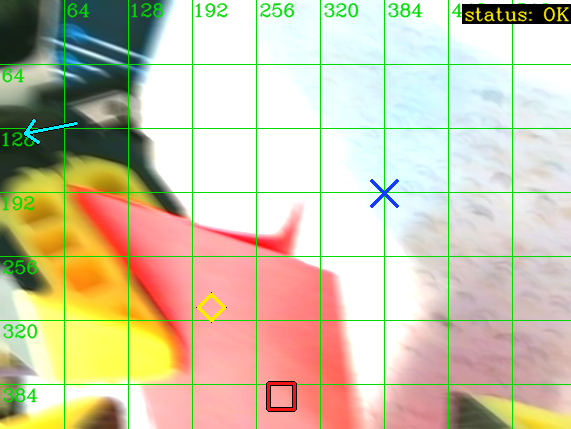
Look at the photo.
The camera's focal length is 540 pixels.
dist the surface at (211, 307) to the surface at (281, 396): 1.0 in.
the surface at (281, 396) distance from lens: 4.5 in.
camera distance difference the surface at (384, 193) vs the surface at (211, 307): 3.7 in.
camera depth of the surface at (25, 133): 6.2 in.
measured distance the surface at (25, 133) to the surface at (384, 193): 5.1 in.
